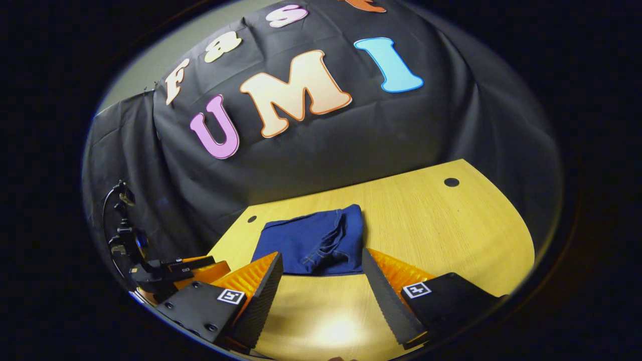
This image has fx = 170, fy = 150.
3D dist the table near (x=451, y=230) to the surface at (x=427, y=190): 9 inches.
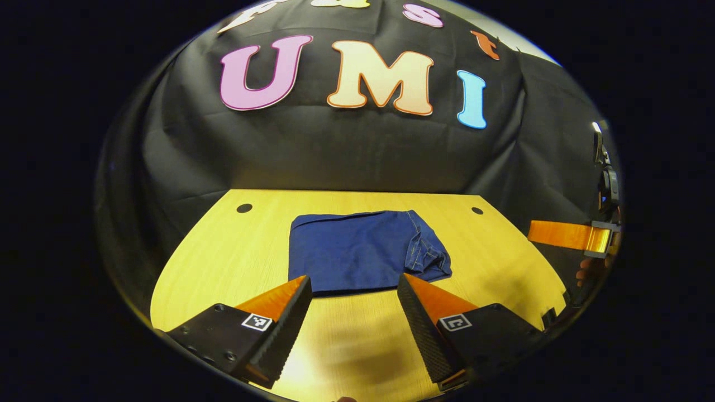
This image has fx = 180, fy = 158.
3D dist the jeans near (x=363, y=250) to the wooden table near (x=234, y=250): 13 inches.
